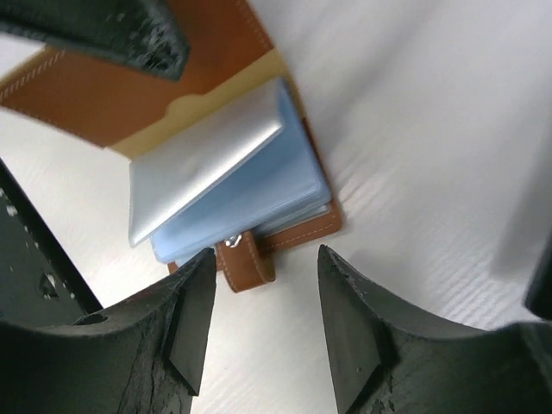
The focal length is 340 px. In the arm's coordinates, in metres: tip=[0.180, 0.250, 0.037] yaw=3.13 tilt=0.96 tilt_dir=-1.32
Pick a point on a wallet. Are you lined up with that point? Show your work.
Wallet: at (131, 112)
Going straight down, the gripper lands at: (283, 251)
Error right in the image: about -0.062 m
Error up in the image: about 0.065 m
Image right, in the arm's axes = (cos(yaw), sin(yaw)) = (cos(3.13), sin(3.13)) = (-1.000, 0.012)
Image up, in the arm's axes = (-sin(yaw), cos(yaw)) = (-0.012, -1.000)
Move = error right * image right + error up * image up = -0.062 * (-1.000, 0.012) + 0.065 * (-0.012, -1.000) = (0.061, -0.066) m
Target = tip + move = (0.180, 0.250) + (0.061, -0.066) = (0.241, 0.184) m
Distance to move = sqrt(0.061^2 + (-0.066)^2) = 0.090 m
Lined up (within 0.02 m)? 0.090 >= 0.02, so no
